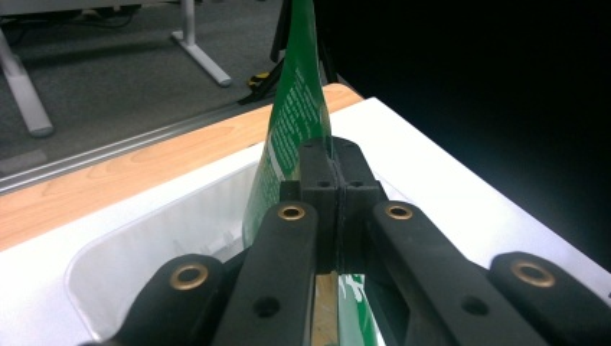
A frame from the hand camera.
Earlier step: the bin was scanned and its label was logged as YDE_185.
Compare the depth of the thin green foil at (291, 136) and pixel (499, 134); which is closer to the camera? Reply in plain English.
The closer one is the thin green foil at (291, 136).
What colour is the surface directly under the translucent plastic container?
White
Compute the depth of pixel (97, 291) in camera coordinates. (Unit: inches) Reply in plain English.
I'd say 7.4 inches.
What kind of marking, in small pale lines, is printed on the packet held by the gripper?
Text
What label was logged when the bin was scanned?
The bin's label was logged as YDE_185.
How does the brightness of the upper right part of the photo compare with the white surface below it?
The upper right is almost completely black, while the white surface is brightly lit.
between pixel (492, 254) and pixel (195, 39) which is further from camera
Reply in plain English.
Farther: pixel (195, 39)
